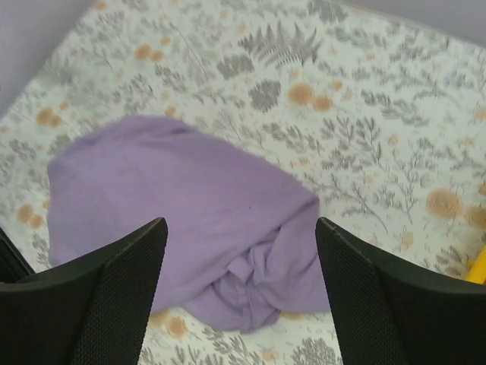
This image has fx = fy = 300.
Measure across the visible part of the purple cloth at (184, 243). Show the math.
Real span ≈ 28.3 cm
Endpoints: (154, 311), (230, 145)
Span in the image = √((230 − 154)² + (311 − 145)²) = 183 px
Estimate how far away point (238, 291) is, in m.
0.42
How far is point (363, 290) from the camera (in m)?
0.09
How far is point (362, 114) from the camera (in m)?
0.45
